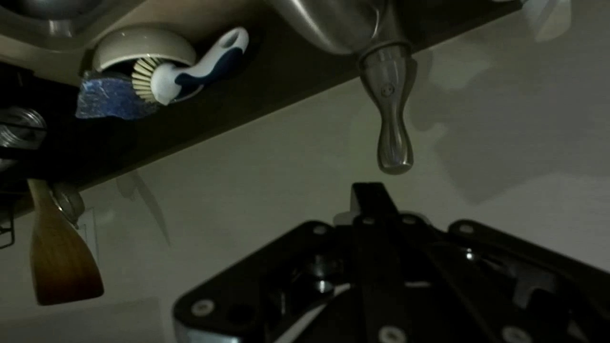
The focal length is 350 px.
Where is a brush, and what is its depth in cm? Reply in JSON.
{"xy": [159, 79], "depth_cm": 42.4}
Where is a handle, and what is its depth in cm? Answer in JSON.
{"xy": [221, 58], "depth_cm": 41.2}
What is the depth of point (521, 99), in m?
0.346
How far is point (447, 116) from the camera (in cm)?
37.6
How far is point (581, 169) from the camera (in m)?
0.322
